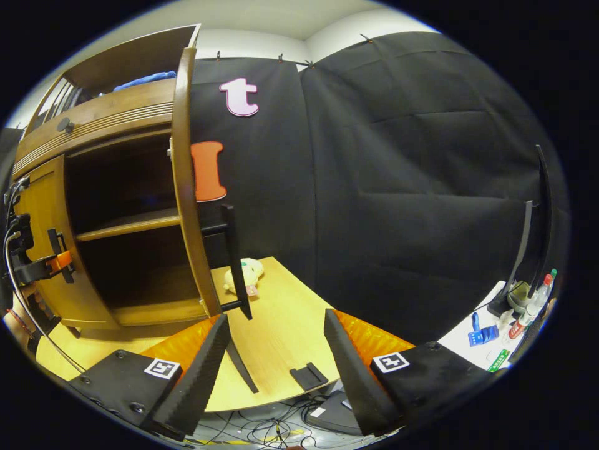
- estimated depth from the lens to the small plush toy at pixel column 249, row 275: 776 mm.
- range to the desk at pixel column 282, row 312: 607 mm.
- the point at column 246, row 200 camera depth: 1011 mm.
